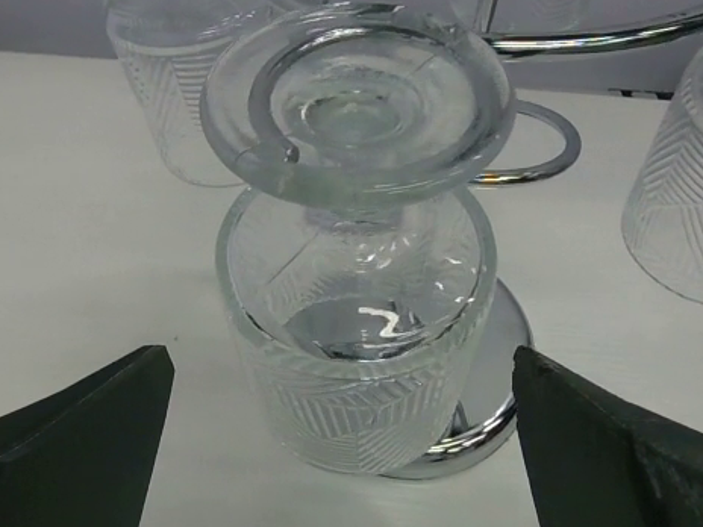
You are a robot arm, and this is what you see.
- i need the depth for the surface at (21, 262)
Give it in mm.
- ~377mm
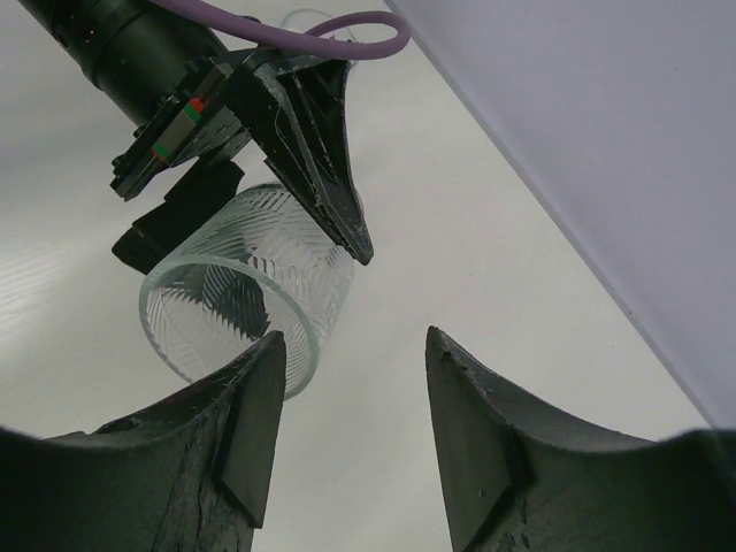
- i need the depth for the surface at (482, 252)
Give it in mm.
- ~498mm
